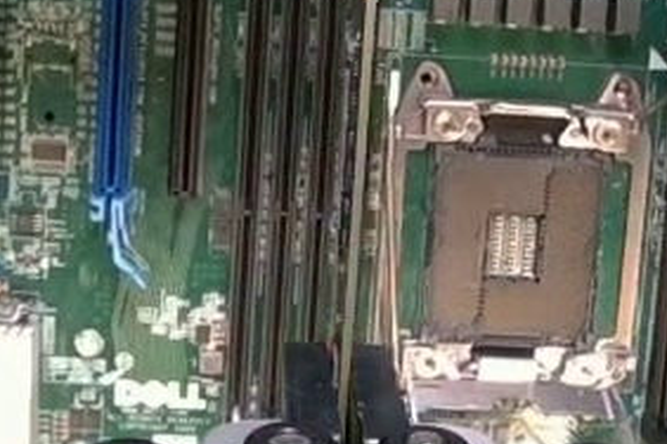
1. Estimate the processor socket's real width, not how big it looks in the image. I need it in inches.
Something like 1.9 inches.
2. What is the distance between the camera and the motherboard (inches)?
Its depth is about 10.3 inches.
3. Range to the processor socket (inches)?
Somewhere near 10.6 inches.
